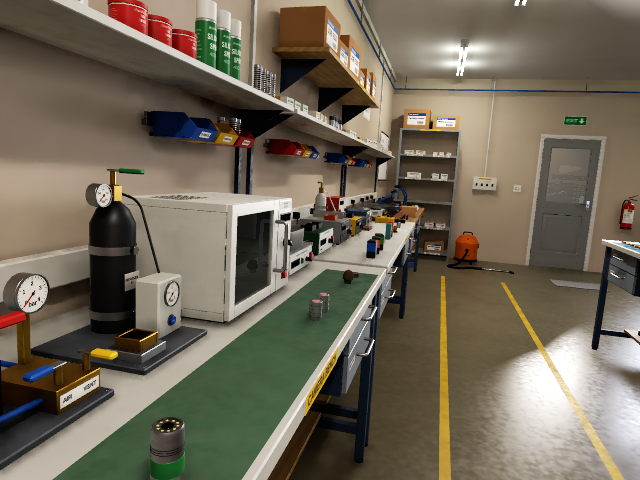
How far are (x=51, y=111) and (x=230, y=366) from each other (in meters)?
0.729

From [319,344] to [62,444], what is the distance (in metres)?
0.554

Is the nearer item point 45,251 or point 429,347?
point 45,251

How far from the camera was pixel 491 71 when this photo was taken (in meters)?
6.737

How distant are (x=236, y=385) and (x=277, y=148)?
67.19 inches

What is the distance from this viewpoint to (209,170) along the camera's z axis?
1846mm

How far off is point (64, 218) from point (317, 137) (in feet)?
7.820

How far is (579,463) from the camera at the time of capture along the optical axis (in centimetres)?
217.1

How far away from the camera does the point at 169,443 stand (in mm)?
549

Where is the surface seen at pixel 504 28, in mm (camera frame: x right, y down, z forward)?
(1916, -2197, 4836)

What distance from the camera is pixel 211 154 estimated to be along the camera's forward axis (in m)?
1.850

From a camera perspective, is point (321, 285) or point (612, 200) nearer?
point (321, 285)

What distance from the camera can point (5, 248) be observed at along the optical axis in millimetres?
1002

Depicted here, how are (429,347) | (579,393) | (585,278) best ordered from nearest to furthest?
1. (579,393)
2. (429,347)
3. (585,278)

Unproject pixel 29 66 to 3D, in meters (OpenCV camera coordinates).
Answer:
(-0.635, -0.379, 1.018)

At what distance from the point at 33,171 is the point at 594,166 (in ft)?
25.303

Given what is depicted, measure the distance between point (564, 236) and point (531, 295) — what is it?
2376mm

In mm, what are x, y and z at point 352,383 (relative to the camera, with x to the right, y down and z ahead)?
(200, 882, 2861)

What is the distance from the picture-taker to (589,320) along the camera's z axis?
14.879 ft

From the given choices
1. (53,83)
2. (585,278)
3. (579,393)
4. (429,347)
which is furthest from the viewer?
(585,278)

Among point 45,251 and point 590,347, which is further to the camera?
point 590,347

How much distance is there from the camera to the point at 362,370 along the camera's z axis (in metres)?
2.013

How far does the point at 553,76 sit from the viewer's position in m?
6.817
